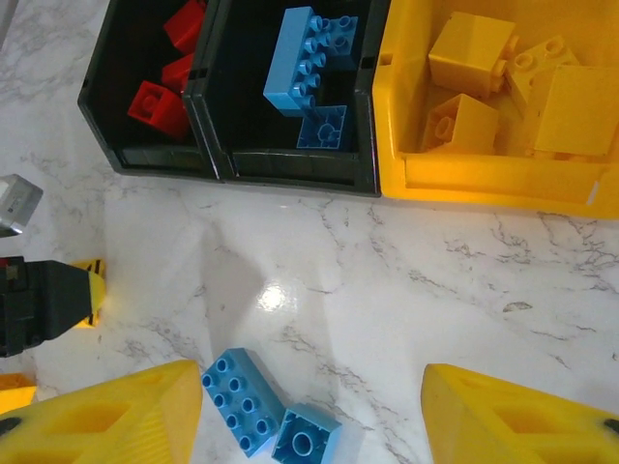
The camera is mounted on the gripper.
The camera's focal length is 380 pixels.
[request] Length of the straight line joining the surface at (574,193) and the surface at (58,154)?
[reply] 48.8cm
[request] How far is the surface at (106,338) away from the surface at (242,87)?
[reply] 24.8cm
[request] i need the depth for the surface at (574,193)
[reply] 18.2cm
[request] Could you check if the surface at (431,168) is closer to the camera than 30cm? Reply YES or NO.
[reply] YES
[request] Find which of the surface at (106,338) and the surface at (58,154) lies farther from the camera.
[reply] The surface at (58,154)
